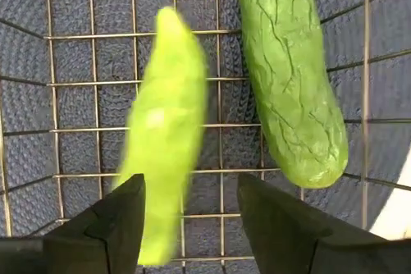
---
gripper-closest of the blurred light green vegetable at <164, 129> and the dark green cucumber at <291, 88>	blurred light green vegetable
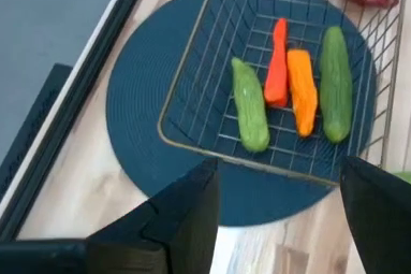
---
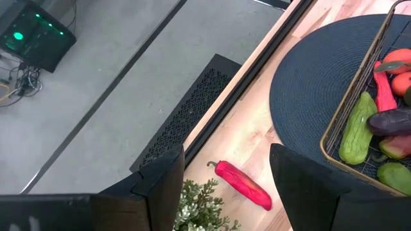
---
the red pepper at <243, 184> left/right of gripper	right
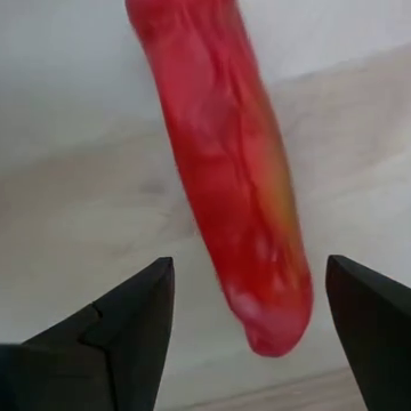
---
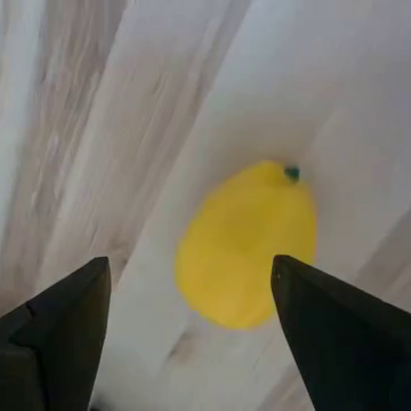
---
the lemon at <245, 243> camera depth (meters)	0.150
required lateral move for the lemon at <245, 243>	right
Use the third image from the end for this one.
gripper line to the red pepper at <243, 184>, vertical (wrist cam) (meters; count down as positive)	0.192
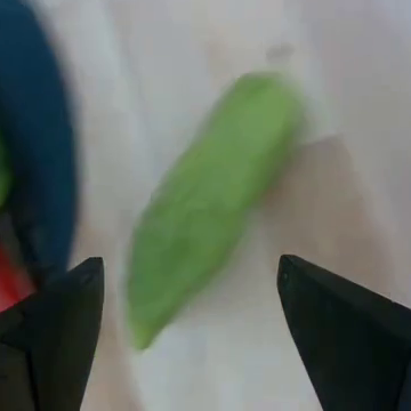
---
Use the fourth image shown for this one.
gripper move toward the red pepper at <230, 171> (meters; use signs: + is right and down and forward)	(-0.006, -0.030, 0.003)
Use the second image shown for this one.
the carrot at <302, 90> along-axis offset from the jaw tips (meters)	0.339
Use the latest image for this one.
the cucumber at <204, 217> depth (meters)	0.152
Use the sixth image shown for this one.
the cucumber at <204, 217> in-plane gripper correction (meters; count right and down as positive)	(0.010, 0.000)
